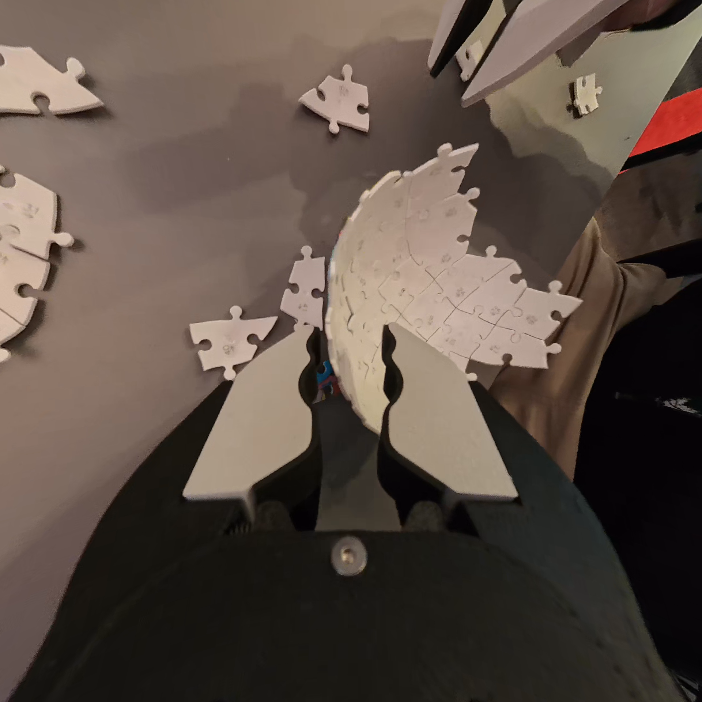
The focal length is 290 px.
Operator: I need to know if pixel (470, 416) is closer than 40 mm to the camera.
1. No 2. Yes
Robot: 1.
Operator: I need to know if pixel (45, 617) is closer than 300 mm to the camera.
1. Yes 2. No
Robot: 1.
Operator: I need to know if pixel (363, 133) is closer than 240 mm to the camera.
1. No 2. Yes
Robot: 2.
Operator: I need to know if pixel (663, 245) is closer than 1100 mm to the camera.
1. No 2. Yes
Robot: 1.
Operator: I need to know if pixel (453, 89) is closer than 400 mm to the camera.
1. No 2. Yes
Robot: 2.
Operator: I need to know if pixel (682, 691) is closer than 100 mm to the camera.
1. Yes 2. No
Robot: 2.
